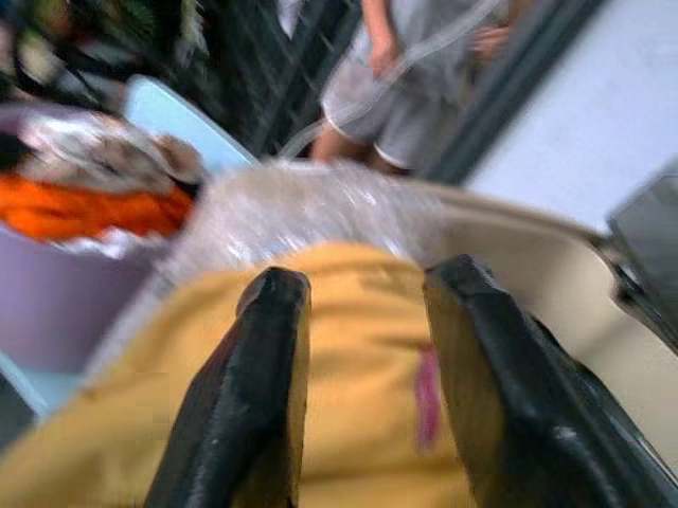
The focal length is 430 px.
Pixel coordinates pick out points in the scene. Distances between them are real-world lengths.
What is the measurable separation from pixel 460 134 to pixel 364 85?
1.177 feet

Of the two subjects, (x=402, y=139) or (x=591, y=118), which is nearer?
(x=591, y=118)

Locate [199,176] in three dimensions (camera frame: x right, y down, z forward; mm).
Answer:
(-204, -107, 630)

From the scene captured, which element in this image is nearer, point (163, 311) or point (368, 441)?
point (368, 441)

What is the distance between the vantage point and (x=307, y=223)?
0.242 metres

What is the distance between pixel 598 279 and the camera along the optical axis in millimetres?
395

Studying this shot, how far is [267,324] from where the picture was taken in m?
0.071

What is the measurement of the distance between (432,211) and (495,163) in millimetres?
583

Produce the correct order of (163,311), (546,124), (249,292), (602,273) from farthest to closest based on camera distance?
(546,124) → (602,273) → (163,311) → (249,292)

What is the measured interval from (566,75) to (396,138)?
1.601ft

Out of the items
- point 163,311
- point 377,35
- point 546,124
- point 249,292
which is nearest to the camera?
point 249,292

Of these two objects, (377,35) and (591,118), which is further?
(377,35)

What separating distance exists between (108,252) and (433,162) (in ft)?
2.000

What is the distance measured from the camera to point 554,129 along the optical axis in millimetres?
729

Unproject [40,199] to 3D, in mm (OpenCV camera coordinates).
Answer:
(-342, -57, 490)

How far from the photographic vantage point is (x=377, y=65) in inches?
40.49

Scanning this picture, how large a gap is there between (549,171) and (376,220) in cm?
60.7

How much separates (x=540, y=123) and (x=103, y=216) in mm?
699

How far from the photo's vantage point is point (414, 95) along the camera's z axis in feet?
3.483

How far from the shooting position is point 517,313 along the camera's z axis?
0.231 ft

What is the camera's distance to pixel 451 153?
0.829 metres

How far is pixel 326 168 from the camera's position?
0.292m

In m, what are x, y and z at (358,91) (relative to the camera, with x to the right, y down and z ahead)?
(0.052, -0.398, 1.081)
